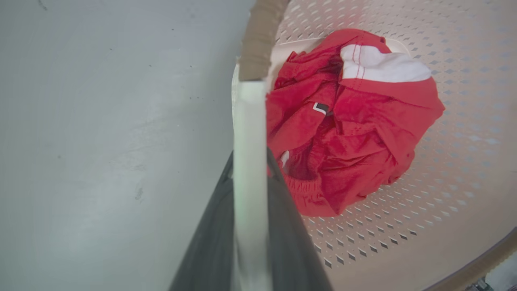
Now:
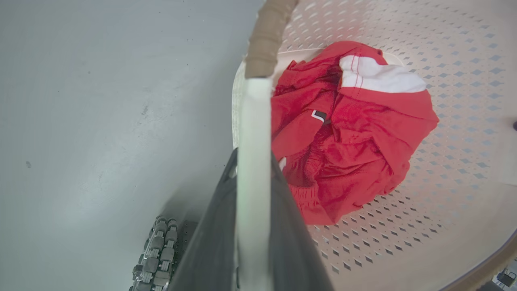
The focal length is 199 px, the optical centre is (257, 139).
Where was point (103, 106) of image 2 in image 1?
[82, 195]
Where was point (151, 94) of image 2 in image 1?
[145, 172]
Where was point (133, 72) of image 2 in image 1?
[115, 146]
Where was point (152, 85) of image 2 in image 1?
[145, 161]
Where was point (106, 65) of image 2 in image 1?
[78, 142]
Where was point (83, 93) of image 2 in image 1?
[53, 182]
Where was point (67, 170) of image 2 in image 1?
[52, 273]
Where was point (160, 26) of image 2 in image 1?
[146, 79]
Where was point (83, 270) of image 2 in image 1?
out of view
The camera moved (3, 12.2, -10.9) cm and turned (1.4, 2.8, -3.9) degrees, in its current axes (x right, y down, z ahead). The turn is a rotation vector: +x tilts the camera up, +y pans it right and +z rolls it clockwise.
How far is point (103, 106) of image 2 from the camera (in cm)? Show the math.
In image 1: (82, 195)
Lens distortion: too large to triangulate
Depth ≈ 34.5 cm
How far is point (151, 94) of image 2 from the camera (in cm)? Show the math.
In image 1: (145, 172)
Lens distortion: small
With the camera's turn undone = (145, 172) rotated by (-1.4, -2.8, 3.9) degrees = (129, 170)
Shift in y = 170 − 94 = 76 px
Pixels from centre = 170 − 139 = 31 px
Depth = (focal length × move down − pixels from centre × move ahead) ÷ shift = (199 × 12.2 − 31 × (-10.9)) ÷ 76 = (2427.8 − (-337.9)) ÷ 76 = 2765.7 ÷ 76 = 36.4 cm
